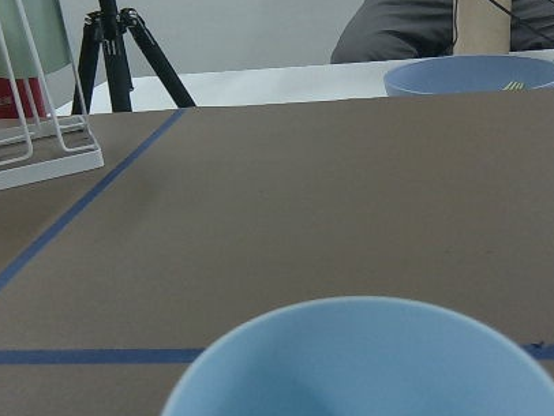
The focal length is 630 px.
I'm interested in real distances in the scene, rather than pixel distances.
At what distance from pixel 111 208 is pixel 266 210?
0.357 ft

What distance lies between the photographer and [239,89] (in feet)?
3.816

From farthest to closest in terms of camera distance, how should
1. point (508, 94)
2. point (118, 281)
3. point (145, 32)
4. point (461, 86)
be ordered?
point (145, 32), point (461, 86), point (508, 94), point (118, 281)

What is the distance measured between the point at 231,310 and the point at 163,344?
35 millimetres

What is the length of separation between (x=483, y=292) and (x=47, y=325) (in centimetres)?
20.4

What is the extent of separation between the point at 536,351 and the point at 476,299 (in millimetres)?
42

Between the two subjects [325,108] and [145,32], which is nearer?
[325,108]

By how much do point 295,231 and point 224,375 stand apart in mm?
208

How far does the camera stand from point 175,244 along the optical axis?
0.368 m

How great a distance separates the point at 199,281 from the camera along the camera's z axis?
0.327 m

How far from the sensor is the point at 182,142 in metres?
0.549

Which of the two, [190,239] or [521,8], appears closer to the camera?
[190,239]

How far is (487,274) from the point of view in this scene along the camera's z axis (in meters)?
0.300

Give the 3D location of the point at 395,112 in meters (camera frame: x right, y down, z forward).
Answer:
(0.106, -0.086, 0.563)

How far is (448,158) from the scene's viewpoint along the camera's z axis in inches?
17.50

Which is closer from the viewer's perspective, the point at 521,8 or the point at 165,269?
the point at 165,269

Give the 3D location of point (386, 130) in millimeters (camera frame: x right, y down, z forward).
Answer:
(91, -64, 521)

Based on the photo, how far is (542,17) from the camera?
1.311 meters

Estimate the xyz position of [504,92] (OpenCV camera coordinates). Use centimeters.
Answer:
(21.4, -10.9, 58.5)

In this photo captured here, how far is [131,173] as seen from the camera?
1.604 feet

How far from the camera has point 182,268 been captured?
0.343 m

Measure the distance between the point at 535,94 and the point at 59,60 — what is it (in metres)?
0.416

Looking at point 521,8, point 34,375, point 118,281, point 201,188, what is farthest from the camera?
point 521,8
